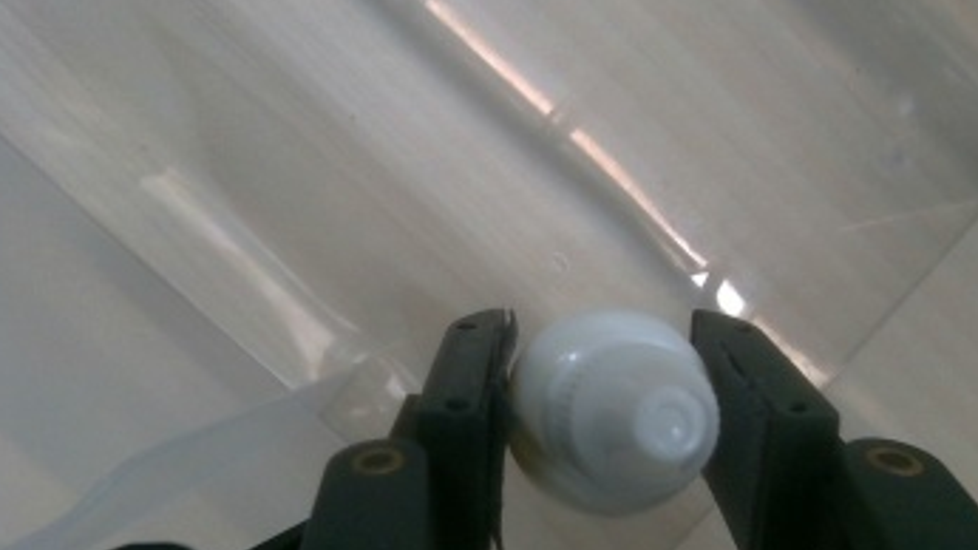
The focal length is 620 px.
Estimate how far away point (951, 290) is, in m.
0.161
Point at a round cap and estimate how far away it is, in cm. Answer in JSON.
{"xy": [616, 409], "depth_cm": 7.3}
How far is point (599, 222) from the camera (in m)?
0.156
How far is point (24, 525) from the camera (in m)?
0.154
